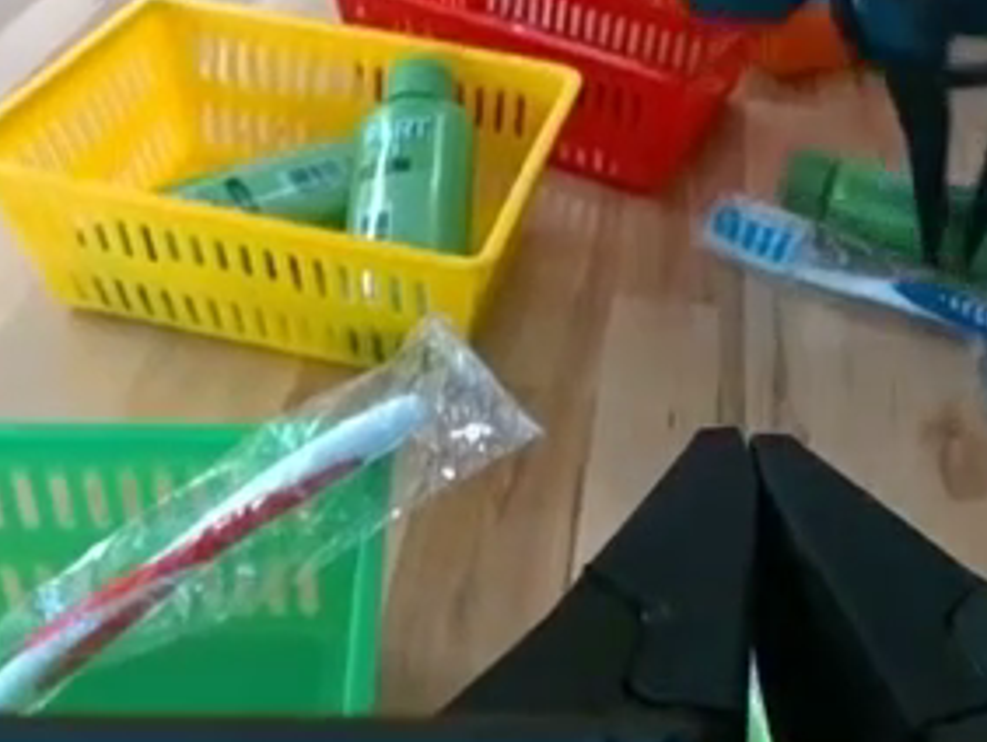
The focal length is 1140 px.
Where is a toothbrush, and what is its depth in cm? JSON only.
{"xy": [768, 239], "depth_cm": 39.7}
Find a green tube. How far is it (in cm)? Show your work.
Location: (295, 187)
Edges: (180, 183), (351, 183)
Apparent size = 351 - 180 = 171 px
Physical size: about 5.2 cm
Depth = focal length * physical size / apparent size = 1140 * 5.2 / 171 = 34.7 cm
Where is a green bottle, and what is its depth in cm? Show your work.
Location: (411, 173)
Edges: (358, 146), (469, 157)
Apparent size = sqrt((469 - 358)^2 + (157 - 146)^2) = 112 px
Physical size: about 3.4 cm
Depth = focal length * physical size / apparent size = 1140 * 3.4 / 112 = 34.6 cm
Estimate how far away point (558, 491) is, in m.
0.31
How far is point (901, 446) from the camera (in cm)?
33.4
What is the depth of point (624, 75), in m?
0.38
